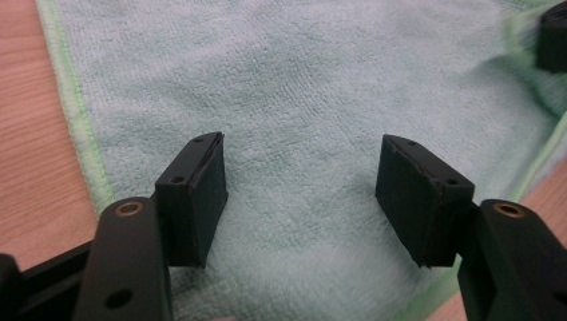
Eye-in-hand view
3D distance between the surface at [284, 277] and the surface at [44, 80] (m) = 0.13
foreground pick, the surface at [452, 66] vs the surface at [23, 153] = surface at [23, 153]
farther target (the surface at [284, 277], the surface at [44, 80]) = surface at [44, 80]
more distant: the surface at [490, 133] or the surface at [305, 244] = surface at [490, 133]
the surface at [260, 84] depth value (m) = 0.13
